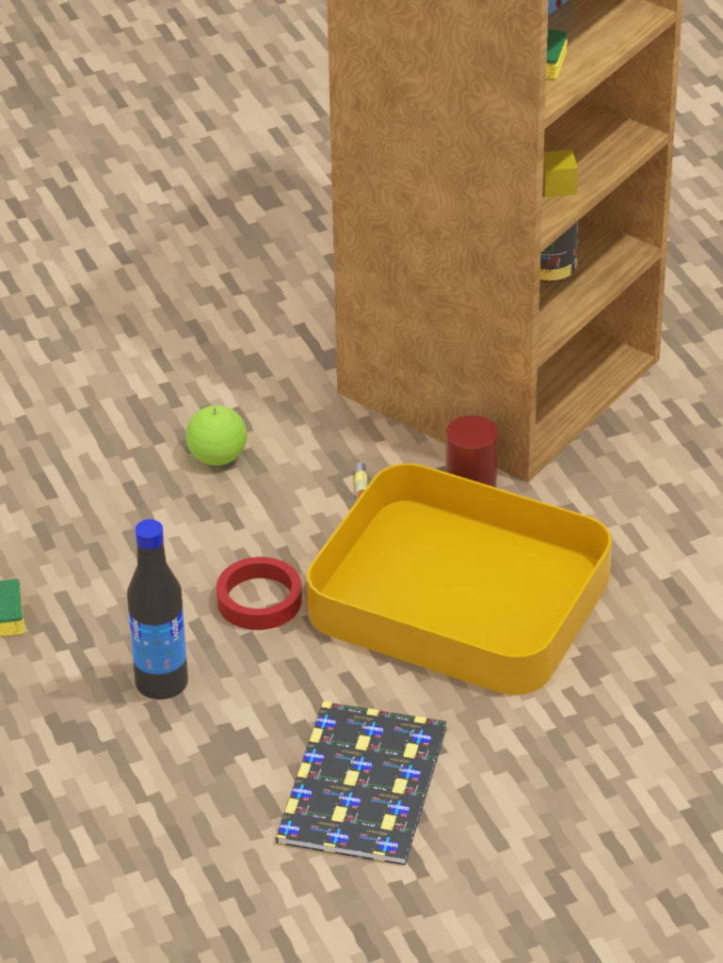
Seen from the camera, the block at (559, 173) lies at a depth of 3.4 m.
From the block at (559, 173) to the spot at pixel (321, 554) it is 0.5 m.
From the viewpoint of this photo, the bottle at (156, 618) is 3.3 m away.
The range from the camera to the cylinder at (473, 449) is 3.5 m.
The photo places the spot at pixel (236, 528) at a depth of 3.6 m.
